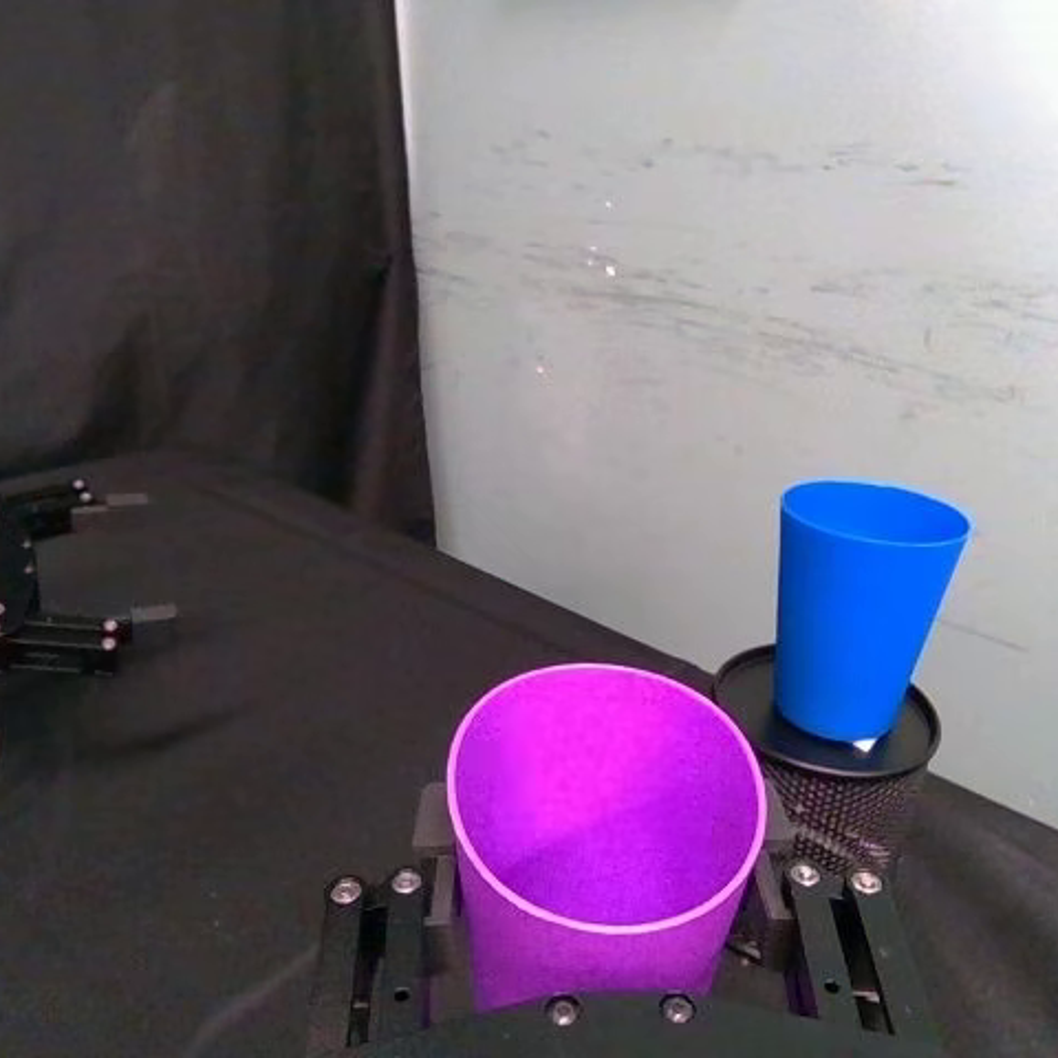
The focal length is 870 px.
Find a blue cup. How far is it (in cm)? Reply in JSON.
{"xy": [871, 552], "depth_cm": 27.8}
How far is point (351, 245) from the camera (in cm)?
90.6
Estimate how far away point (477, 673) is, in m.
0.52
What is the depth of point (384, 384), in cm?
97.7
